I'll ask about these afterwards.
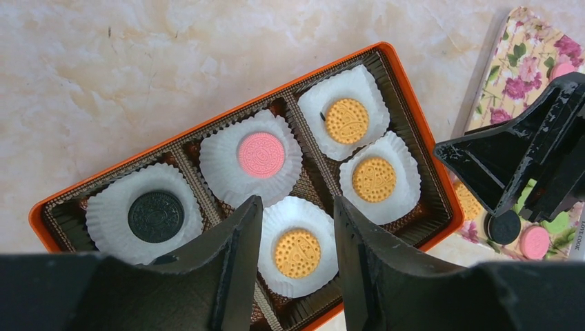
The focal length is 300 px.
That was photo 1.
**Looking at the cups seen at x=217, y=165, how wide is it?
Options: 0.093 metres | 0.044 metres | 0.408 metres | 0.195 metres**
0.093 metres

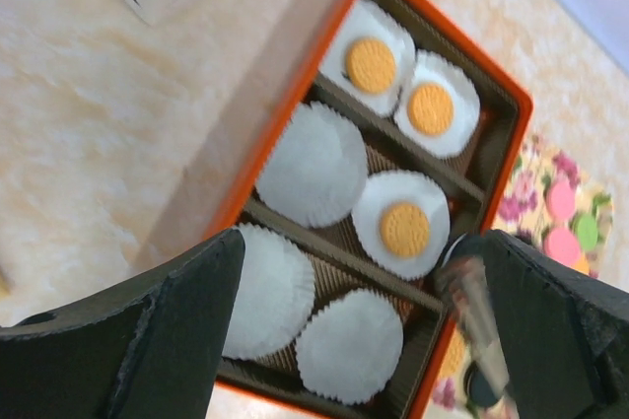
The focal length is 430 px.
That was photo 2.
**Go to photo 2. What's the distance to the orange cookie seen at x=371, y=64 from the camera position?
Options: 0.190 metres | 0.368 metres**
0.368 metres

